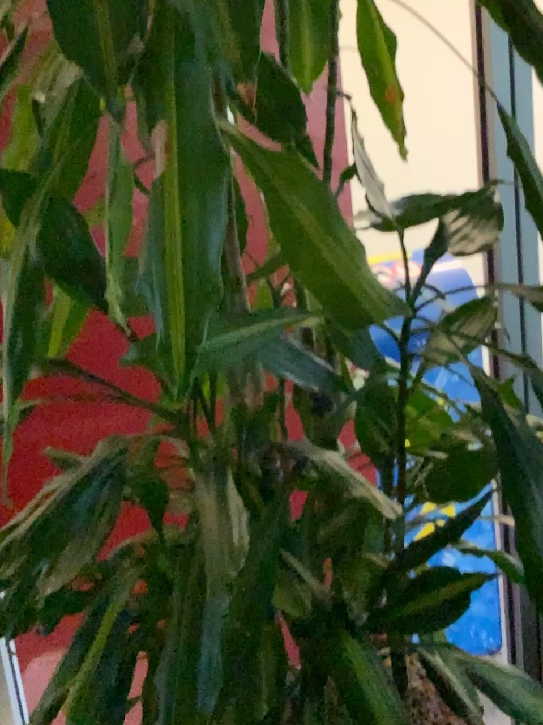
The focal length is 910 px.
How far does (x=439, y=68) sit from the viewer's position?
3.73 meters

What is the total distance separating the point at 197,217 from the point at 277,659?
550 millimetres

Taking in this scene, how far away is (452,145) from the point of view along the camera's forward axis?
388cm

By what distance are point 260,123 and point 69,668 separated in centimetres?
52

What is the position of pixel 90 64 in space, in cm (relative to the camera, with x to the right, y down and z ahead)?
(-11, -19, 56)

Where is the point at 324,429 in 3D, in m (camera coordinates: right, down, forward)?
(0.06, 0.08, 1.08)

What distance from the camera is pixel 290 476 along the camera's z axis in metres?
0.96

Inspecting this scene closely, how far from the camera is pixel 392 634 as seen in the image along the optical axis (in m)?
0.99

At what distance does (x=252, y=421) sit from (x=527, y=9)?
55 cm

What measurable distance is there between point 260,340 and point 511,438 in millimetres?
236

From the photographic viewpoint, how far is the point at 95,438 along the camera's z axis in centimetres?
130

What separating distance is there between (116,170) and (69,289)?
0.32 meters

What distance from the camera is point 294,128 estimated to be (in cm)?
81

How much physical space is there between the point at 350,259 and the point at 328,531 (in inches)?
16.2

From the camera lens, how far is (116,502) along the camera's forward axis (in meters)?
0.81

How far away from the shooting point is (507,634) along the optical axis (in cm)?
177

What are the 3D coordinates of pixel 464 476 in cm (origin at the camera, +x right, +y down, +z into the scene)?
(21, 12, 99)

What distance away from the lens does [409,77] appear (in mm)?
3746
